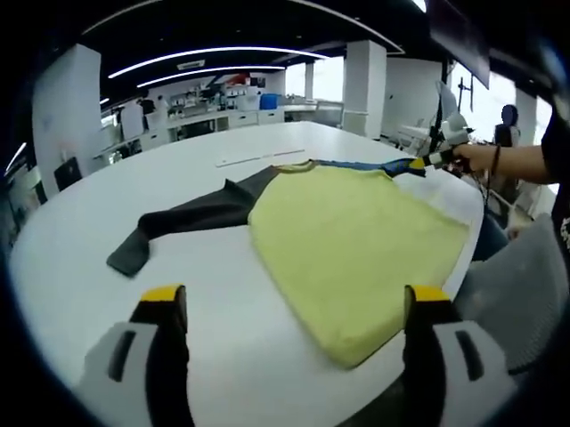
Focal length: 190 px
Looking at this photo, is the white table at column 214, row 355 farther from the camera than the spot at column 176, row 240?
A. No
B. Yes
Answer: A
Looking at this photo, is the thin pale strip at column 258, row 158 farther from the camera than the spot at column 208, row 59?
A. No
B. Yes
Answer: A
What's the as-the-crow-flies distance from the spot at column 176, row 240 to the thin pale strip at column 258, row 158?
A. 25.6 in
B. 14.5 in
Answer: B
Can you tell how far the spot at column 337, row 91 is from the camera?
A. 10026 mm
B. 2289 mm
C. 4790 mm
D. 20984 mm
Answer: C
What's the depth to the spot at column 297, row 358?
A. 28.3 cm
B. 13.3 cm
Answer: B
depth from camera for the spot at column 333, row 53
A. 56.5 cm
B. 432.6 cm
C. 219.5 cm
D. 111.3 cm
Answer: B
